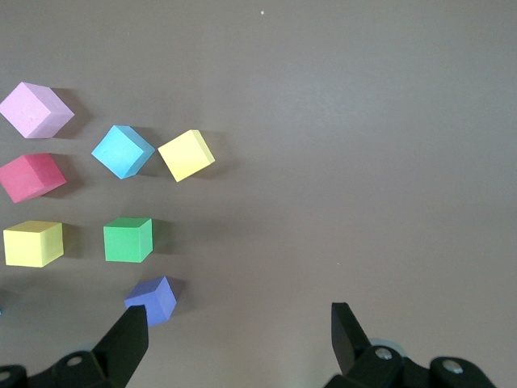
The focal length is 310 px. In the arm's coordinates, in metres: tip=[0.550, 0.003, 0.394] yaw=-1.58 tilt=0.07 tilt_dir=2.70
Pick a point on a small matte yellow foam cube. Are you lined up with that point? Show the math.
Small matte yellow foam cube: at (186, 153)
Going straight down, the gripper lands at: (258, 187)
Error right in the image ≈ -0.110 m
Error up in the image ≈ 0.065 m
Image right, in the arm's axes = (cos(yaw), sin(yaw)) = (cos(-1.58), sin(-1.58)) = (-0.009, -1.000)
Image up, in the arm's axes = (-sin(yaw), cos(yaw)) = (1.000, -0.009)
Move = error right × image right + error up × image up = -0.110 × (-0.009, -1.000) + 0.065 × (1.000, -0.009) = (0.066, 0.109) m
Goal = tip + move = (0.550, 0.003) + (0.066, 0.109) = (0.616, 0.112) m
Length of the move = √(0.066² + 0.109²) = 0.127 m
Lined up (within 0.02 m)? 0.127 ≥ 0.02, so no
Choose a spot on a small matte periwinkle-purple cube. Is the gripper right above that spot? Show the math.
Small matte periwinkle-purple cube: at (153, 294)
Going straight down, the gripper lands at: (258, 187)
Error right in the image ≈ -0.181 m
Error up in the image ≈ -0.174 m
Image right, in the arm's axes = (cos(yaw), sin(yaw)) = (cos(-1.58), sin(-1.58)) = (-0.009, -1.000)
Image up, in the arm's axes = (-sin(yaw), cos(yaw)) = (1.000, -0.009)
Move = error right × image right + error up × image up = -0.181 × (-0.009, -1.000) + (-0.174) × (1.000, -0.009) = (-0.172, 0.183) m
Goal = tip + move = (0.550, 0.003) + (-0.172, 0.183) = (0.378, 0.186) m
Length of the move = √((-0.172)² + 0.183²) = 0.251 m
Lined up (within 0.02 m)? 0.251 ≥ 0.02, so no
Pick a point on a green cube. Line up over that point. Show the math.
Green cube: at (128, 236)
Going straight down, the gripper lands at: (258, 187)
Error right in the image ≈ -0.215 m
Error up in the image ≈ -0.068 m
Image right, in the arm's axes = (cos(yaw), sin(yaw)) = (cos(-1.58), sin(-1.58)) = (-0.009, -1.000)
Image up, in the arm's axes = (-sin(yaw), cos(yaw)) = (1.000, -0.009)
Move = error right × image right + error up × image up = -0.215 × (-0.009, -1.000) + (-0.068) × (1.000, -0.009) = (-0.066, 0.216) m
Goal = tip + move = (0.550, 0.003) + (-0.066, 0.216) = (0.484, 0.219) m
Length of the move = √((-0.066)² + 0.216²) = 0.226 m
Lined up before moving (within 0.02 m)? 0.226 ≥ 0.02, so no
